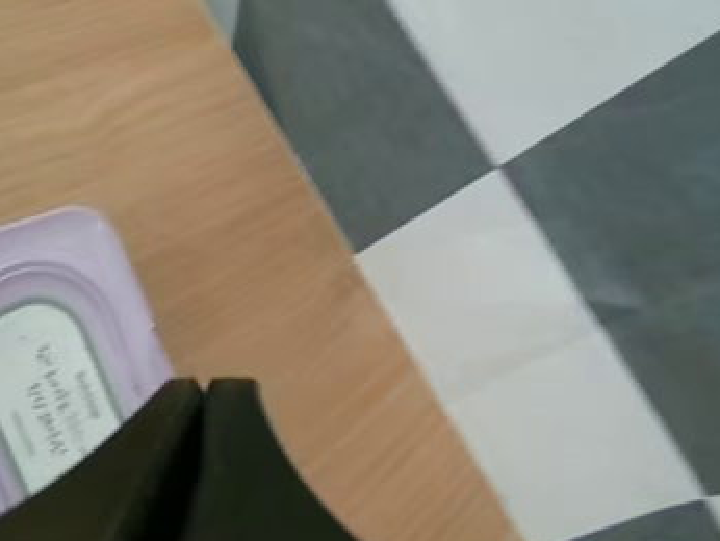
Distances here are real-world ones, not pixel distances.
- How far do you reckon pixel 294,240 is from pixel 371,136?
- ~5.1 centimetres
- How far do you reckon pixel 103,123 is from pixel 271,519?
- ~18.7 centimetres
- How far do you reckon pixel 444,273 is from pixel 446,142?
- ~4.7 centimetres
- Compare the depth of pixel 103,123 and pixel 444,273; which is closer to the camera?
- pixel 103,123
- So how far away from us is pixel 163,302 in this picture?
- ~22.9 centimetres
